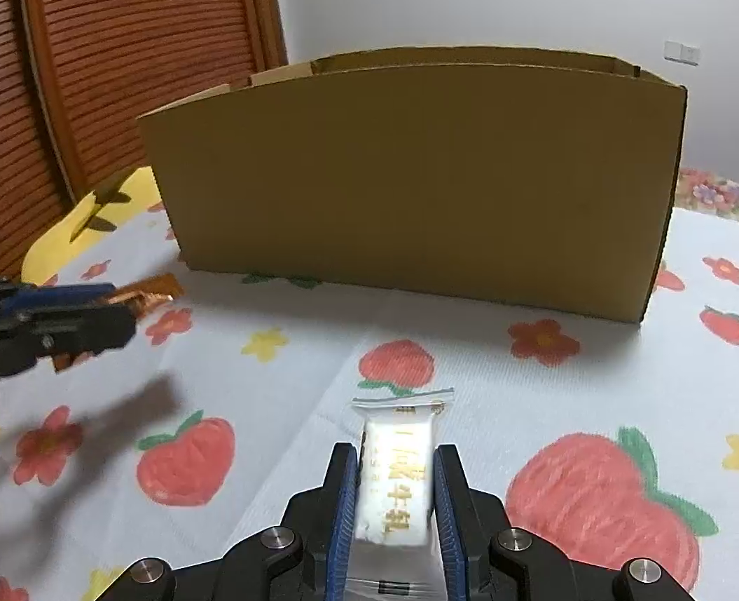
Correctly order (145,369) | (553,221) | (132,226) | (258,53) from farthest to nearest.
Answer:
(258,53)
(132,226)
(145,369)
(553,221)

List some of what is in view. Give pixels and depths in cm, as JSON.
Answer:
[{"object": "box", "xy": [418, 189], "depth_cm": 19.8}]

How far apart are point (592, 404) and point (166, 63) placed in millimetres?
1086

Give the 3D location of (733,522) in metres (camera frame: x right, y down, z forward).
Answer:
(0.131, 0.076, 0.097)

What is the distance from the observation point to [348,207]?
22.0 centimetres

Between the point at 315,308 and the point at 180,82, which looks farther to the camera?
the point at 180,82

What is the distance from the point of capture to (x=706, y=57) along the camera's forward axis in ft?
4.067

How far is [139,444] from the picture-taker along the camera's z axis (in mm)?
171

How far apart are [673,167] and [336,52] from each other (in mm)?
2221

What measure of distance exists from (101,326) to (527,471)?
0.168 m

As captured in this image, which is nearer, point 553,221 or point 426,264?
point 553,221

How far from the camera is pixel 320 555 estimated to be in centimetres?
7.1

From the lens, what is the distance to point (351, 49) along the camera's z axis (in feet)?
6.342

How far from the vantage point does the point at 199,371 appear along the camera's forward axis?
0.208 m

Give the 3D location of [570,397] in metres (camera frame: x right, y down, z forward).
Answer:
(0.083, 0.039, 0.161)

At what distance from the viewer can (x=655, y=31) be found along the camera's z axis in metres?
1.300

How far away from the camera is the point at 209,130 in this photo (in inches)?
8.63

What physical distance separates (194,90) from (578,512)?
3.765 ft
